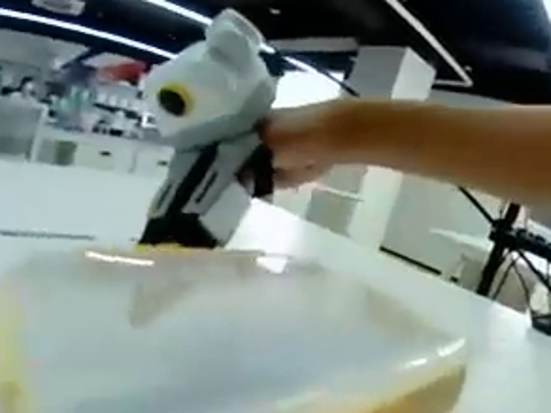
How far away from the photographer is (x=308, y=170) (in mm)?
306

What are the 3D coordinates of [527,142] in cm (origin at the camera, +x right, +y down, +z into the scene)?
(15.9, -4.8, 21.9)

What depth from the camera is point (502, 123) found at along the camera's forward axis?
0.23 metres

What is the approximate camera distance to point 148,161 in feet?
8.07

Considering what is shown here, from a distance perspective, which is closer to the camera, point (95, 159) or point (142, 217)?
point (142, 217)

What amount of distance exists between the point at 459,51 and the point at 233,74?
468.5 centimetres

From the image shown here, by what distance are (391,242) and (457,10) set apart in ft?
10.16

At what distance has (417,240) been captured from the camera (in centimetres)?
487.9

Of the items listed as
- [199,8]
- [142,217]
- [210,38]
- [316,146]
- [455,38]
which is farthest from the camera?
[199,8]

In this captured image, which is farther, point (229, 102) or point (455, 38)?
point (455, 38)

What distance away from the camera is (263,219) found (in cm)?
88.7

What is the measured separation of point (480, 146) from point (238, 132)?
15.8 centimetres

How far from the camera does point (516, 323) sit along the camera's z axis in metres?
0.54

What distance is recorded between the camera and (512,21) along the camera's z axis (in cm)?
295.9

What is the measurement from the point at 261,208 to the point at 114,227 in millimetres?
563

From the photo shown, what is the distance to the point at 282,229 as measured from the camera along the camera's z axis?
0.84 meters

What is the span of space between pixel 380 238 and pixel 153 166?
3183 mm

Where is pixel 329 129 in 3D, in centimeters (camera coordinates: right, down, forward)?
(3.6, -5.5, 27.7)

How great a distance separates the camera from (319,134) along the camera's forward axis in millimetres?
278

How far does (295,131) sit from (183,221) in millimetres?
100

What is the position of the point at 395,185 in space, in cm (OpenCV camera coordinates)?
(146.1, -27.2, 475.5)

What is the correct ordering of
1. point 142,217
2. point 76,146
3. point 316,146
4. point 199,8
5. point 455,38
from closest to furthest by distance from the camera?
point 316,146 < point 142,217 < point 76,146 < point 455,38 < point 199,8

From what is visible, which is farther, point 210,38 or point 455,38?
point 455,38
